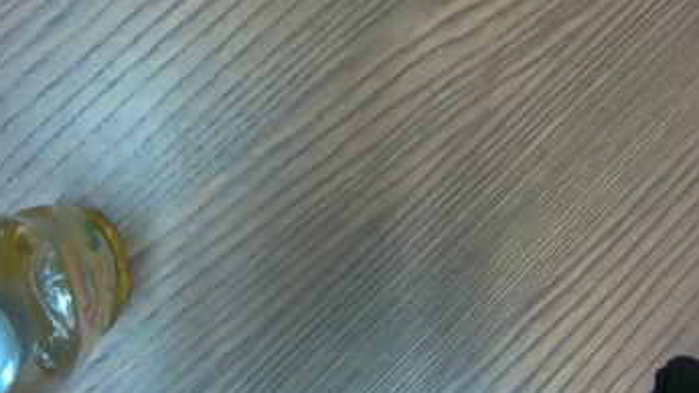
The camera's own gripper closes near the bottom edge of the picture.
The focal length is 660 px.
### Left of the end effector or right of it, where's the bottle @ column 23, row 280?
Left

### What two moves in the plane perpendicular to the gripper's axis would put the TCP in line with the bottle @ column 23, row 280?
9.1 cm left and 4.2 cm down

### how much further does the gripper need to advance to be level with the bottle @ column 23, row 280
8.3 cm

